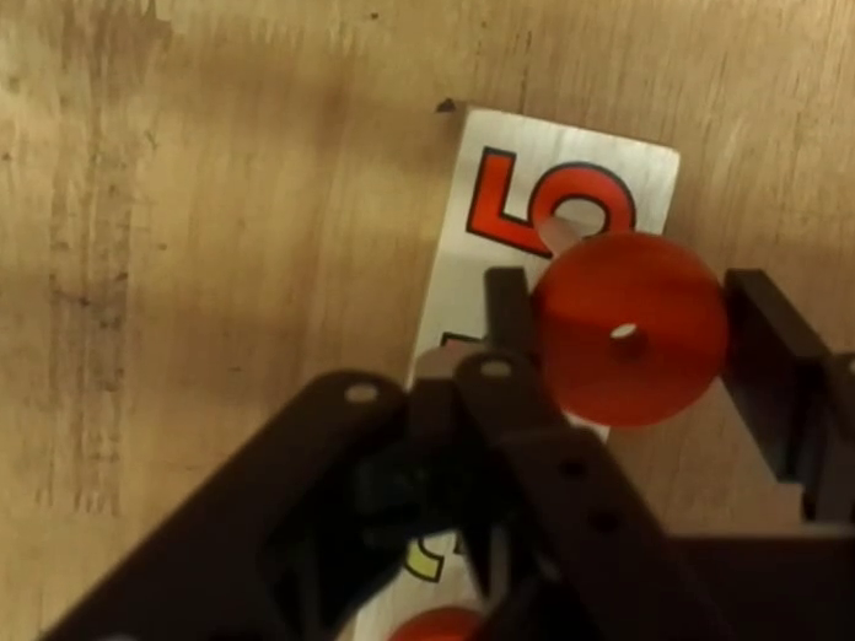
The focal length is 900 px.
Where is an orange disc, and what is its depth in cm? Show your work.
Position in the image: (628, 299)
Edge pixels: (618, 233), (646, 424)
Size in the image = sqrt((646 - 618)^2 + (424 - 233)^2) = 193 px
Real size: about 3.5 cm
Depth = focal length * real size / size in the image = 900 * 3.5 / 193 = 16.3 cm
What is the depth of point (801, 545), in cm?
9.4
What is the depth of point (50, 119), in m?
0.218
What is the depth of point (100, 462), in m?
0.236
